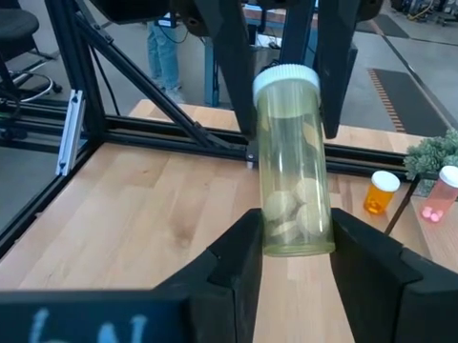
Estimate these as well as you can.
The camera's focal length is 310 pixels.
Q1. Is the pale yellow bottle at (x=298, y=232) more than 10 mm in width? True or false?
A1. True

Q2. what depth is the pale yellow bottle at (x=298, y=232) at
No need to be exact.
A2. 4 in or so.

